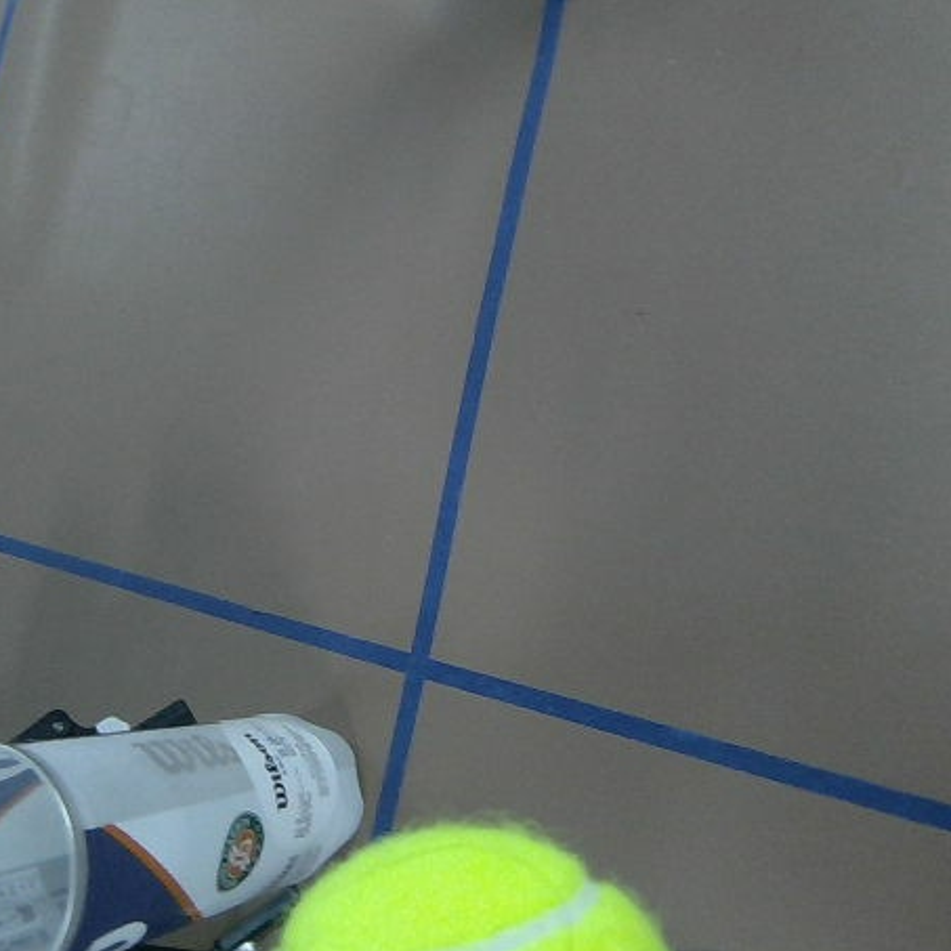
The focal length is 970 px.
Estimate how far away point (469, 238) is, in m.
0.499
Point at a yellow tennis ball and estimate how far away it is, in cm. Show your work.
Pixel: (446, 897)
Opposite edges: (303, 898), (630, 898)
Span in pixels = 630 - 303 = 327 px
Real span ≈ 5.3 cm
Depth = focal length * real span / span in pixels = 970 * 5.3 / 327 = 15.7 cm
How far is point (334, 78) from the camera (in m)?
0.549
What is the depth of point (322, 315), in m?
0.526
